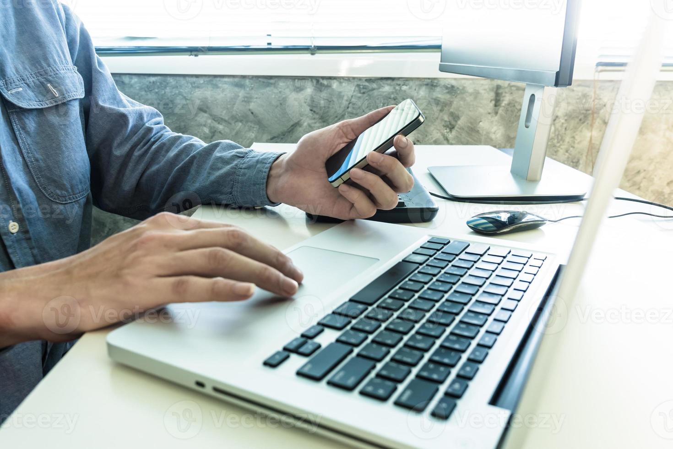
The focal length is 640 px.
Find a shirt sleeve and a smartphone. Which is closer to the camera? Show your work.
Shirt sleeve: at (153, 149), depth ≈ 84.2 cm
Smartphone: at (373, 141), depth ≈ 70.2 cm
Comparison: 70.2 < 84.2
Closer: smartphone
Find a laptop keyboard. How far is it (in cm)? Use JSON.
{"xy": [419, 324], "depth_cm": 48.0}
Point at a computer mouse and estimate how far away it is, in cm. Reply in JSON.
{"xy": [505, 222], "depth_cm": 69.9}
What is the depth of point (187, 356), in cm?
44.7
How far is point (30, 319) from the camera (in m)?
0.52
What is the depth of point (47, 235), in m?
0.79
